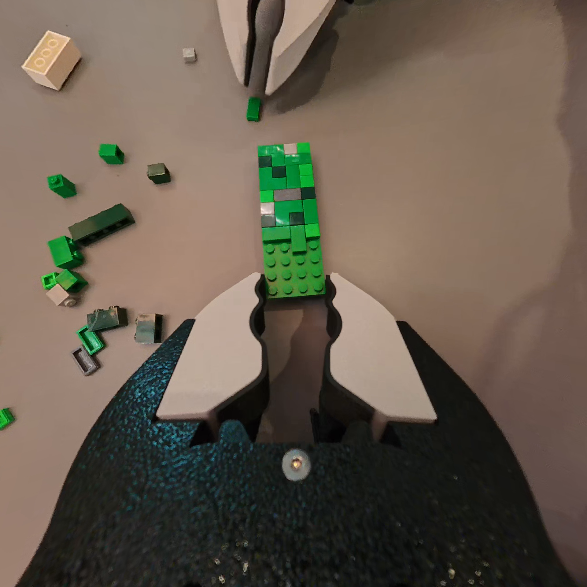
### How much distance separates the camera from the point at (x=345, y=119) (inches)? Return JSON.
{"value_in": 6.7}

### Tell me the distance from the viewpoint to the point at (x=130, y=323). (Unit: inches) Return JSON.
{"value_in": 5.5}

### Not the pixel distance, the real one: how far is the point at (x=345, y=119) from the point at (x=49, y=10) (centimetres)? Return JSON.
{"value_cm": 22.8}

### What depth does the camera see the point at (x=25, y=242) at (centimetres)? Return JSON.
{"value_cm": 14.6}

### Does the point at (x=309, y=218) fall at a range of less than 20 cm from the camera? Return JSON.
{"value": true}

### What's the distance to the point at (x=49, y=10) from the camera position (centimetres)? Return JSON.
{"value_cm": 17.7}

